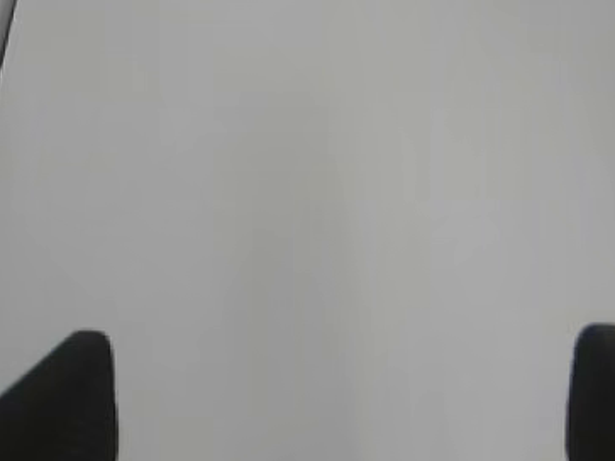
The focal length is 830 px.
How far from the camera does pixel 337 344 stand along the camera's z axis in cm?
51.4

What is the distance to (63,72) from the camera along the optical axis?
0.66 m

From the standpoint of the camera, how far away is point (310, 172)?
0.58 metres

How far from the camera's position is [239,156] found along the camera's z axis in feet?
1.95

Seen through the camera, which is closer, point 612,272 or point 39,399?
point 39,399

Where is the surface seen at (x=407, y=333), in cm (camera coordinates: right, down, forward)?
(6.0, 6.1, 51.1)

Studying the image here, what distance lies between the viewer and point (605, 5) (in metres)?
0.62

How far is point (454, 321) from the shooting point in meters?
0.51

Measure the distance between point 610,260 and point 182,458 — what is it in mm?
281

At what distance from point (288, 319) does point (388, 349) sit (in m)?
0.07

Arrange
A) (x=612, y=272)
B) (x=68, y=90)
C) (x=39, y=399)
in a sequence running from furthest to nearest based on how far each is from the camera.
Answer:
(x=68, y=90) → (x=612, y=272) → (x=39, y=399)

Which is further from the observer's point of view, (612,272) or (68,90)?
(68,90)

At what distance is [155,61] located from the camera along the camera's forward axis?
65.4cm

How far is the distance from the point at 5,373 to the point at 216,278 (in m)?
0.14

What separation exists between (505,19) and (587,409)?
55.9cm

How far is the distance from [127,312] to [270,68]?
0.22 meters

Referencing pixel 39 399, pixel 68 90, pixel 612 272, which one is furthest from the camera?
pixel 68 90

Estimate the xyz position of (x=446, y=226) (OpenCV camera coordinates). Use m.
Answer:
(0.091, -0.003, 0.544)

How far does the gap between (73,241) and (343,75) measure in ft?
0.75

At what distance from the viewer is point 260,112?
613 mm

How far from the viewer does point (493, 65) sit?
23.81 inches

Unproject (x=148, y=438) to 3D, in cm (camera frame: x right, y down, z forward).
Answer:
(-9.2, 11.9, 50.2)
